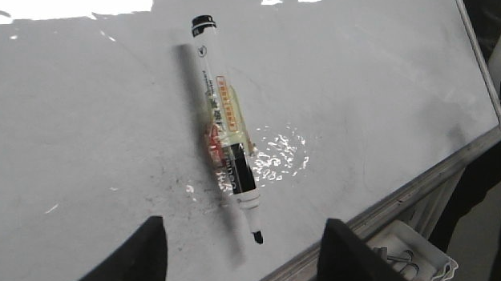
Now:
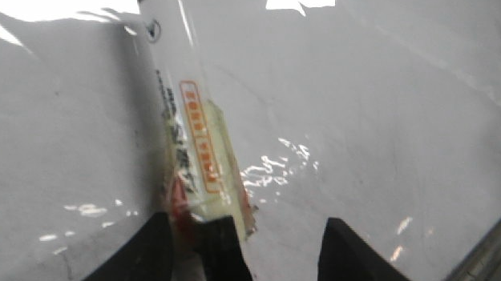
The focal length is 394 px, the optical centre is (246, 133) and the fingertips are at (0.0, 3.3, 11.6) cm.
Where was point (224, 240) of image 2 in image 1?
[238, 154]
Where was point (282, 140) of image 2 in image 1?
[270, 110]
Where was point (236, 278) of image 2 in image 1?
[244, 171]
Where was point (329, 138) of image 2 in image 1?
[300, 110]
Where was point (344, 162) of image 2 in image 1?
[309, 124]
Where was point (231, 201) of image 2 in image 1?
[241, 136]
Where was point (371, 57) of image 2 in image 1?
[332, 57]
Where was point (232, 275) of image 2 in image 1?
[242, 170]
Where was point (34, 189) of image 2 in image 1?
[146, 130]
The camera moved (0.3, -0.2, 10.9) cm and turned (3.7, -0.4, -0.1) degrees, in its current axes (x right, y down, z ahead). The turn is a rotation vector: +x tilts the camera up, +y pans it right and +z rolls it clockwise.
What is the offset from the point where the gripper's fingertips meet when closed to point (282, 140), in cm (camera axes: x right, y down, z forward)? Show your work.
Match in image 1: (270, 110)
Lens distortion: small
Corrected for the turn = (270, 110) rotated by (-3.7, 0.4, 0.1) degrees = (273, 136)
Shift in x = 273 − 282 = -9 px, too small to triangulate
Depth by eye ≈ 17.4 cm
Right of the camera = (x − centre x) × depth ÷ focal length = (282 − 246) × 17.4 ÷ 394 = 1.6 cm
Down from the camera = (y − centre y) × depth ÷ focal length = (140 − 133) × 17.4 ÷ 394 = 0.3 cm
Offset = (right, down, depth) − fingertips = (1.6, 0.3, 17.4) − (0.0, 3.3, 11.6) = (1.6, -3.0, 5.8) cm
Between the fingers? no
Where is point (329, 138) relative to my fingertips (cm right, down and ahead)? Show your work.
Match in image 1: (300, 110)
Lens distortion: small
Corrected for the turn = (300, 110) rotated by (-3.7, 0.4, 0.1) degrees = (303, 136)
Shift in x = 303 − 329 = -26 px
Pixels from centre = 303 − 246 = 57 px
Depth = (focal length × move right − pixels from centre × move ahead) ÷ shift = (394 × 0.3 − 57 × 10.9) ÷ (-26) = (118.2 − 621.3) ÷ (-26) = -503.1 ÷ (-26) = 19.4 cm
Right of the camera = (x − centre x) × depth ÷ focal length = (329 − 246) × 19.4 ÷ 394 = 4.1 cm
Down from the camera = (y − centre y) × depth ÷ focal length = (138 − 133) × 19.4 ÷ 394 = 0.2 cm
Offset = (right, down, depth) − fingertips = (4.1, 0.2, 19.4) − (0.0, 3.3, 11.6) = (4.1, -3.1, 7.8) cm
Between the fingers? no
